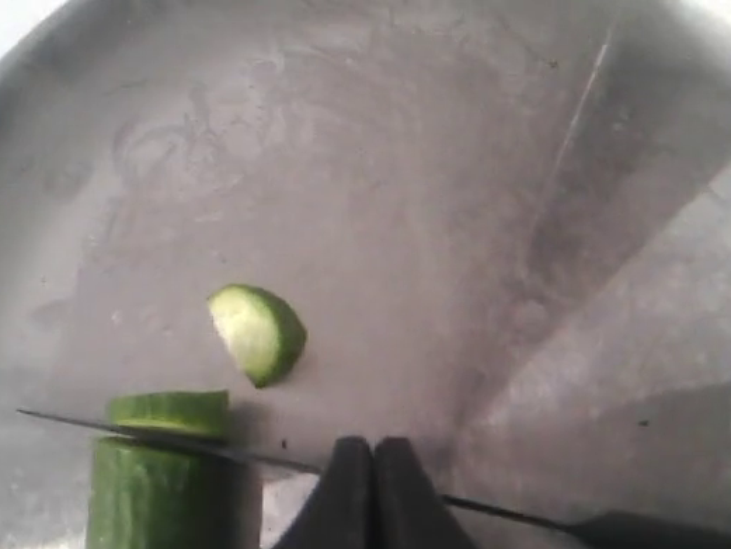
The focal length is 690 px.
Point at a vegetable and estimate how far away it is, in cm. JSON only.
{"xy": [261, 330], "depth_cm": 15.0}
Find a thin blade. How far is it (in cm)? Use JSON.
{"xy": [171, 441], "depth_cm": 13.9}
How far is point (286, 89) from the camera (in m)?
0.169
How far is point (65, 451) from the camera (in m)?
0.152
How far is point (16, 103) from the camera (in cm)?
16.0
